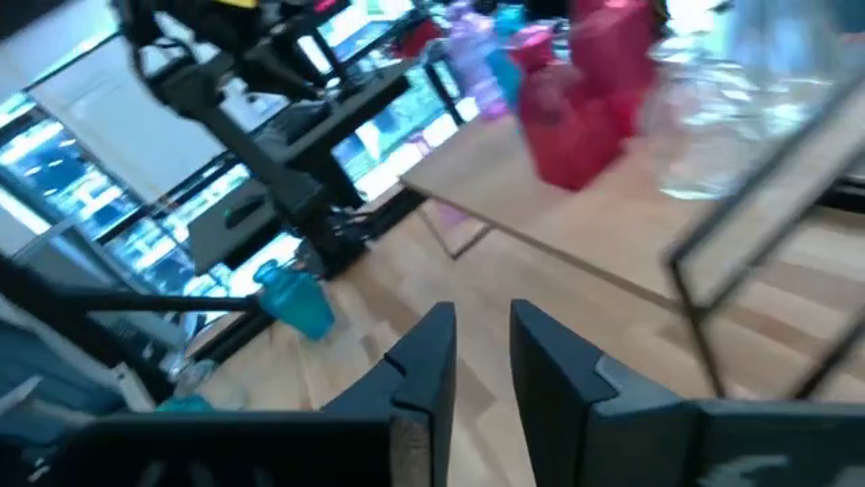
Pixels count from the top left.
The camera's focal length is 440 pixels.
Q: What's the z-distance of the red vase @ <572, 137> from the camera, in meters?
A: Approx. 0.31 meters.
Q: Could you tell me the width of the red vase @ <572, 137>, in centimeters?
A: Approx. 5 centimeters.
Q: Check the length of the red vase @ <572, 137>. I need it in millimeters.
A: Approx. 115 millimeters.
